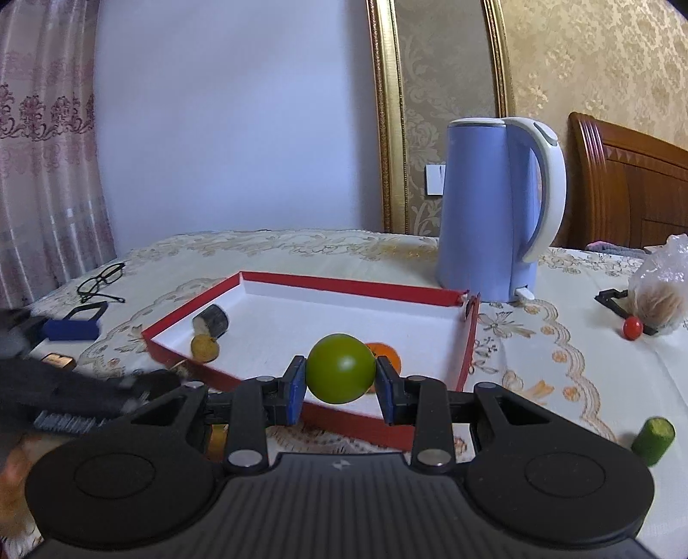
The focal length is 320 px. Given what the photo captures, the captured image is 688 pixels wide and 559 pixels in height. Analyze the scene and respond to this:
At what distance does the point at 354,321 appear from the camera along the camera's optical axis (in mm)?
362

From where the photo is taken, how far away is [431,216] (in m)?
0.921

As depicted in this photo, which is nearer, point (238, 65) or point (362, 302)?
point (362, 302)

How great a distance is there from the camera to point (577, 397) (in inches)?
8.29

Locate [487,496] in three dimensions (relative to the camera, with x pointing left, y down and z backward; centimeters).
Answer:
(-2.5, 3.6, -4.3)

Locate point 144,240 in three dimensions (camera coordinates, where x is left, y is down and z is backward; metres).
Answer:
(0.855, -0.204, -1.207)

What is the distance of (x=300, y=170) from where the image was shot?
3.332 ft

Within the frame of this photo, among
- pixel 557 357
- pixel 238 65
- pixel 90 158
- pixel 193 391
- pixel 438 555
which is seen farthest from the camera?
pixel 90 158

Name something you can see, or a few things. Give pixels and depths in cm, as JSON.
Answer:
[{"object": "green round fruit", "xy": [339, 367], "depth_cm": 12.8}]

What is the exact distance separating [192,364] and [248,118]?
979 mm

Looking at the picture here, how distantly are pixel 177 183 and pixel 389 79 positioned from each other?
853 mm

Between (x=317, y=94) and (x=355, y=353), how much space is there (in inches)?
39.99

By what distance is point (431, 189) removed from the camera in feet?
2.907

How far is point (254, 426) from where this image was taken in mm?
69

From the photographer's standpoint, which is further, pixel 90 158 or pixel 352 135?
pixel 90 158

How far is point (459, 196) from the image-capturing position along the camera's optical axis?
373 mm

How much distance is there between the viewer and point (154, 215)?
1.153 meters

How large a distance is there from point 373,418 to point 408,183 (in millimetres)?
822
